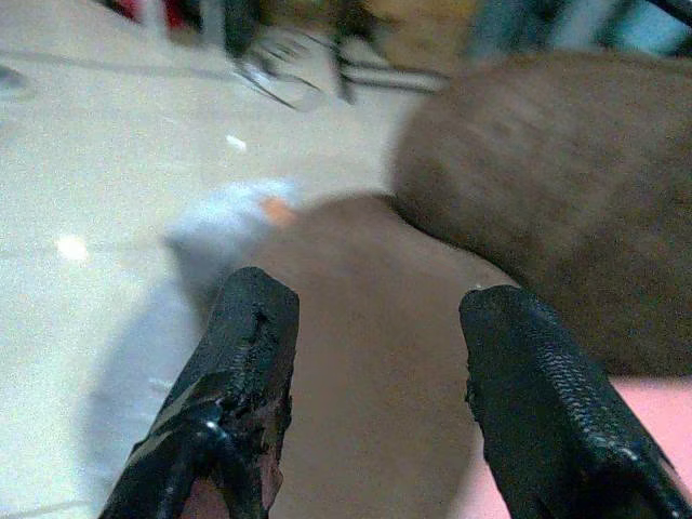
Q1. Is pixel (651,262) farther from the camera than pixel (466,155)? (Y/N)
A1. N

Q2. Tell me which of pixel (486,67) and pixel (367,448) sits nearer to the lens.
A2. pixel (367,448)

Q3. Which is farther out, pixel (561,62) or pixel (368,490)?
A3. pixel (561,62)

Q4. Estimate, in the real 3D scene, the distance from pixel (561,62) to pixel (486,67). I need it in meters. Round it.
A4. 0.10 m

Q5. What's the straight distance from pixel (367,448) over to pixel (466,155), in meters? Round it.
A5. 0.42 m

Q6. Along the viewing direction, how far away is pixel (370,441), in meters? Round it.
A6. 0.48 m

